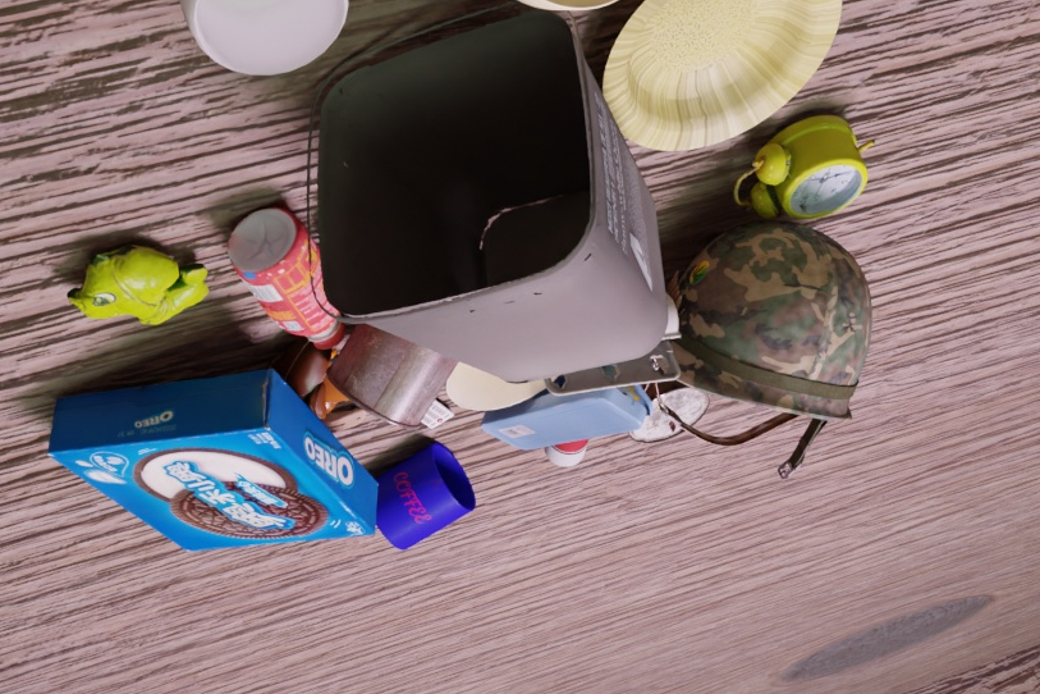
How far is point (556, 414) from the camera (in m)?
1.07
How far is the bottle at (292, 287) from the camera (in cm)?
90.3
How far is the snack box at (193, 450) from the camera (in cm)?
101.1
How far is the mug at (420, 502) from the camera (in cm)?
121.2
